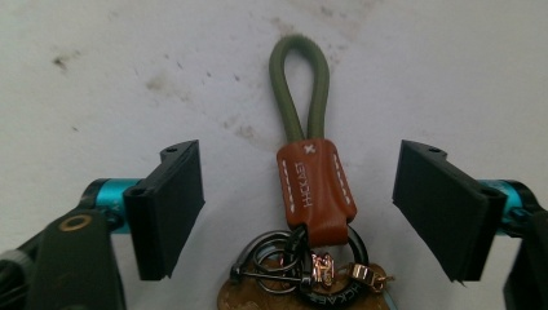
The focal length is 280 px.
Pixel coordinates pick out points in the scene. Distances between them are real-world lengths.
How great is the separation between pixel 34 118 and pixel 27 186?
0.034m

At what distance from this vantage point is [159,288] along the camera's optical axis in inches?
3.72

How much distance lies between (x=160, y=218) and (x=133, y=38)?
125 millimetres

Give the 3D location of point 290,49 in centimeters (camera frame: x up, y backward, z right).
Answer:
(5.6, -14.9, 0.8)

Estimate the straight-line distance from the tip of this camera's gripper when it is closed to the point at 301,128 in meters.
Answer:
0.022

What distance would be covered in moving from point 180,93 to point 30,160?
67mm

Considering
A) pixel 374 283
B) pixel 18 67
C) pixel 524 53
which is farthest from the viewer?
pixel 524 53

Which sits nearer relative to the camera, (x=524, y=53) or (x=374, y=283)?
(x=374, y=283)

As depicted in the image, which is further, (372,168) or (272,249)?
(372,168)

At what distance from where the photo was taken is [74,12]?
158 millimetres

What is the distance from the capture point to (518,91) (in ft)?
0.480

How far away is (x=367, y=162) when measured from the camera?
0.399ft

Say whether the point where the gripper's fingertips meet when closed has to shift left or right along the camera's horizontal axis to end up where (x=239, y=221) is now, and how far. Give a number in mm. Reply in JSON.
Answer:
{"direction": "left", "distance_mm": 23}

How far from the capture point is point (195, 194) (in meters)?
0.096

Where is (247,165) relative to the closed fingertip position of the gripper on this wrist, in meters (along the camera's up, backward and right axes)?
(0.003, -0.004, -0.021)

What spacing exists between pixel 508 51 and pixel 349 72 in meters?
0.099

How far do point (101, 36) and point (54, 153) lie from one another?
0.234 feet

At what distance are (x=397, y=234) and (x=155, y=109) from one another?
0.116 m

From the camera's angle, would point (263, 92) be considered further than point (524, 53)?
No

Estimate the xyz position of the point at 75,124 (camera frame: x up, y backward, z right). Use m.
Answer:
(0.013, -0.123, -0.088)

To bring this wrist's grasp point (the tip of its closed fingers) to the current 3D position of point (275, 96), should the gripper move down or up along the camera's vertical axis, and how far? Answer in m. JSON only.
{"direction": "up", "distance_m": 0.036}

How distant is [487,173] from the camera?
122 mm

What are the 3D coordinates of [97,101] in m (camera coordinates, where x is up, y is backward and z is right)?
(0.025, -0.130, -0.082)

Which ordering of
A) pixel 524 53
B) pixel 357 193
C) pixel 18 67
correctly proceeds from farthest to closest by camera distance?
pixel 524 53 > pixel 18 67 > pixel 357 193

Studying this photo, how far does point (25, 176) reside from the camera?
111 mm

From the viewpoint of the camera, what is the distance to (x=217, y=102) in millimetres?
133

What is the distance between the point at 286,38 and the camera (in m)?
0.149
